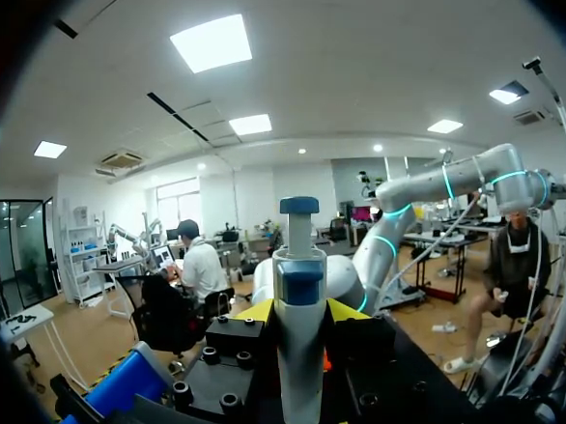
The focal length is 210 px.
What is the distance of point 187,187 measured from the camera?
5.295 m

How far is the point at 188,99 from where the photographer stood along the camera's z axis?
78.59 inches

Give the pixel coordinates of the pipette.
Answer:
[299,349]

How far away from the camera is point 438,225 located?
3.290 metres

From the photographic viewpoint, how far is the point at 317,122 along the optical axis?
3.184m

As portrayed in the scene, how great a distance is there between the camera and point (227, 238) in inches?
121.61

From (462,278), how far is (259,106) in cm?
334.5

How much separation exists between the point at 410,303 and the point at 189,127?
3798 millimetres

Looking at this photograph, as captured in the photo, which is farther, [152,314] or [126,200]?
[126,200]

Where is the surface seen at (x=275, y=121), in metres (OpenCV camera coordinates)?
(-0.133, -1.448, 3.048)

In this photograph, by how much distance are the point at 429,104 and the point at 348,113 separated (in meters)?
1.346

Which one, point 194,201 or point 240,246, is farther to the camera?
point 194,201

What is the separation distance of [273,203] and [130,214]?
402.5cm

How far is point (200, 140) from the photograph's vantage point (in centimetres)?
328.3

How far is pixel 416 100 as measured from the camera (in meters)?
2.192

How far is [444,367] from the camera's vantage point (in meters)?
0.757

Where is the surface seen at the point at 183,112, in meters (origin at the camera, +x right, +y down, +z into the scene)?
(-1.324, -1.310, 2.234)

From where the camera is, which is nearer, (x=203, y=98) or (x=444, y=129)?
(x=203, y=98)
